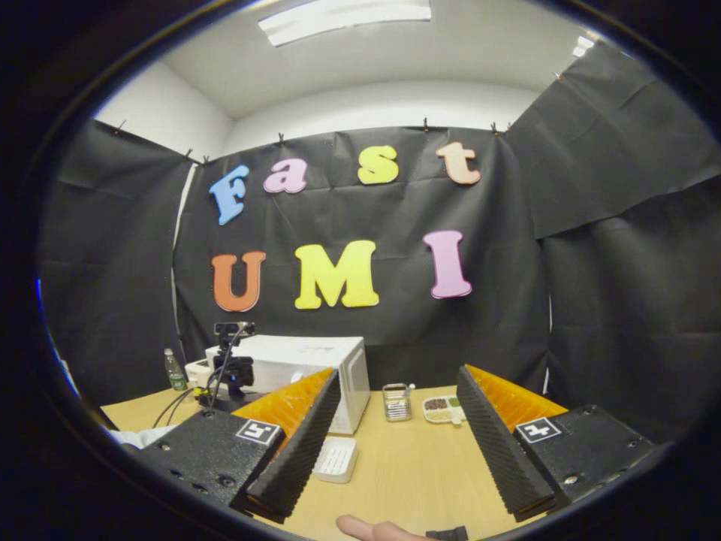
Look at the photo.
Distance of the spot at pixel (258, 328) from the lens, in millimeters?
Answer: Estimated at 1004 millimeters.
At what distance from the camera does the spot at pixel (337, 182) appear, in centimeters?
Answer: That's 108.1 centimeters.
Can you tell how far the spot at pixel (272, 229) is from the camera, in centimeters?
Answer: Around 106.6 centimeters.
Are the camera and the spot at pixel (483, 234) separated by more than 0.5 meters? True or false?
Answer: true
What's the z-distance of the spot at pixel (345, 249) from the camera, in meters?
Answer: Roughly 1.018 meters.
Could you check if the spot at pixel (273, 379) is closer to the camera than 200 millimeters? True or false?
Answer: false
